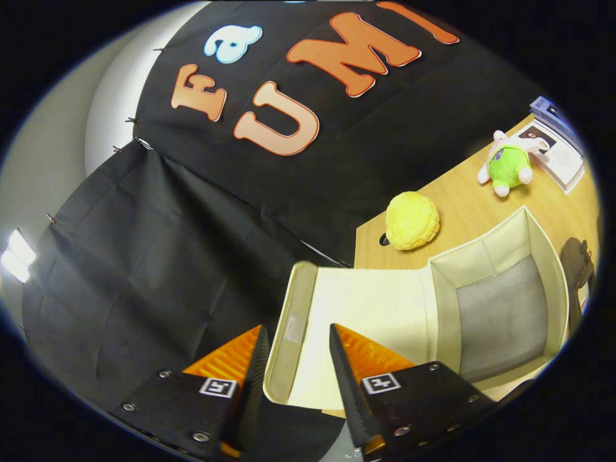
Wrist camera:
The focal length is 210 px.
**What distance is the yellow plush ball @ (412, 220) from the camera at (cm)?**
52.0 centimetres

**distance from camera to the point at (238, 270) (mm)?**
819 millimetres

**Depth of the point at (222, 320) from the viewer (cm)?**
69.6 centimetres

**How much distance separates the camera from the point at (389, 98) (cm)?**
49.9 centimetres

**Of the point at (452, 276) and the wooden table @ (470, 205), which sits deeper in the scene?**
the wooden table @ (470, 205)

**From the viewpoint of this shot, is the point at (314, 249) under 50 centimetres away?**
no

